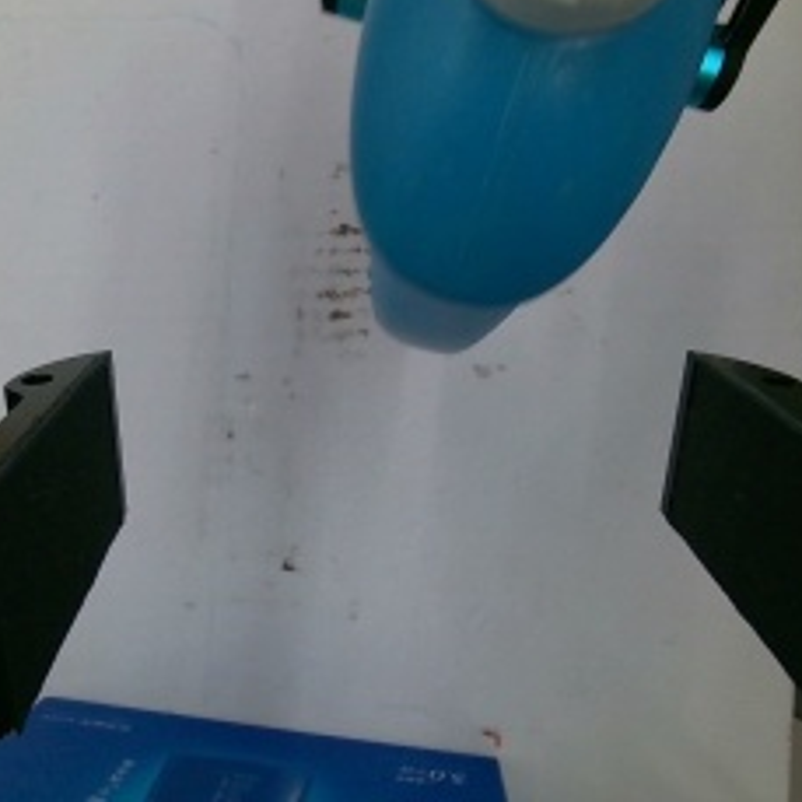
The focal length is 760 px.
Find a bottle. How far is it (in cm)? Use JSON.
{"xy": [527, 68], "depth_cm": 10.3}
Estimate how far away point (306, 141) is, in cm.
41.2
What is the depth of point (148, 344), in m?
0.42
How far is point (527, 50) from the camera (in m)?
0.10
